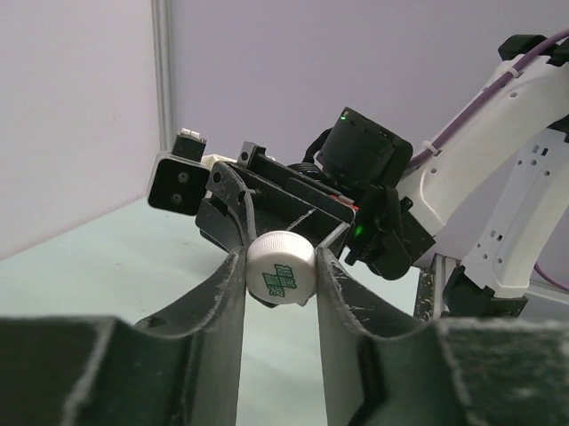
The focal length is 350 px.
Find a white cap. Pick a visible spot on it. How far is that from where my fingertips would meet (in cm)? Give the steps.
Where the fingertips would meet: at (283, 256), depth ≈ 14.9 cm
White cap: at (281, 259), depth ≈ 13.6 cm
Ahead = object depth - fingertip depth = 13.6 - 14.9 = -1.3 cm
Right of the fingertips ≈ -0.1 cm
Down from the fingertips ≈ -0.1 cm
Straight-line distance = √(ahead² + right² + down²) = √((-1.3)² + (-0.1)² + (-0.1)²) = 1.3 cm
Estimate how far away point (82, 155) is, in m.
0.726
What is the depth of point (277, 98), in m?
0.789
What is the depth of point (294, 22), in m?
0.716
